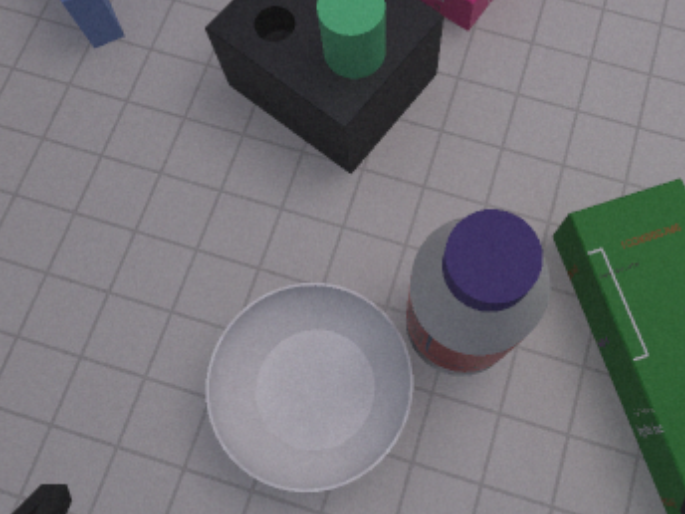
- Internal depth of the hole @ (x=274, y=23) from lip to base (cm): 1.8 centimetres
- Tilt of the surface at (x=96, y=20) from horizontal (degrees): 90 deg
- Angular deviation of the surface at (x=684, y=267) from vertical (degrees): 90 deg
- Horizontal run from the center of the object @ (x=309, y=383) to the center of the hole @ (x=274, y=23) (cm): 15.2 centimetres
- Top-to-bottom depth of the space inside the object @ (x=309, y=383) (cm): 2.3 centimetres
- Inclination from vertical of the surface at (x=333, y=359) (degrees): 90 deg
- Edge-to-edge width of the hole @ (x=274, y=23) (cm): 1.8 centimetres
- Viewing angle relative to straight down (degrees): 16 deg
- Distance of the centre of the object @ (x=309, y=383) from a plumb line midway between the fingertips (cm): 4.6 centimetres
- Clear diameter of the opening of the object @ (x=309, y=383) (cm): 8.1 centimetres
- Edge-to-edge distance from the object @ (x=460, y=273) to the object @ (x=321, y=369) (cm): 0.5 centimetres
